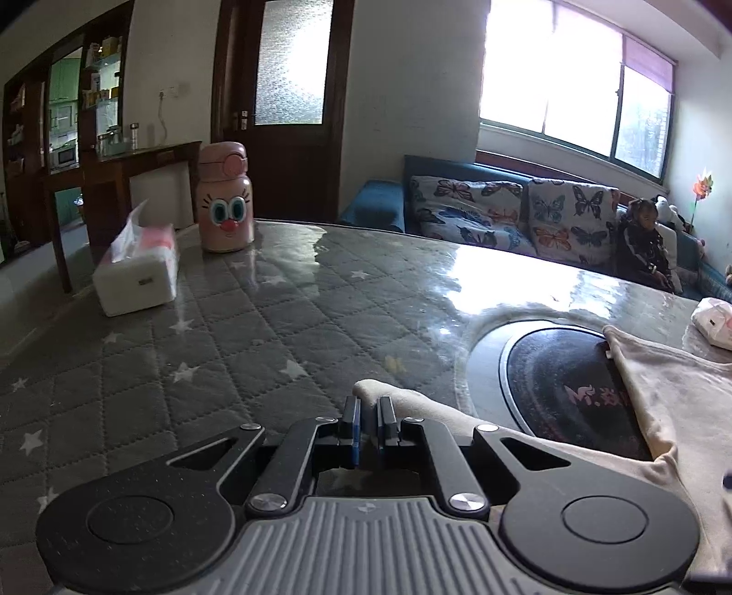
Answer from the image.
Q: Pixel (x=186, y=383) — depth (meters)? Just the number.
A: 0.227
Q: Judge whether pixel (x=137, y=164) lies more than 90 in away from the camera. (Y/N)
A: N
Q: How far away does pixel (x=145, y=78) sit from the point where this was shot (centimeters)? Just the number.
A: 151.8
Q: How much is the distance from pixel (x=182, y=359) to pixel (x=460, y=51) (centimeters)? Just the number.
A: 210.2
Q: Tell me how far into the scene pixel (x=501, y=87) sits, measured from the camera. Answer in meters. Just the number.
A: 2.036
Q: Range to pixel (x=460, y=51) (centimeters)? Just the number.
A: 144.1
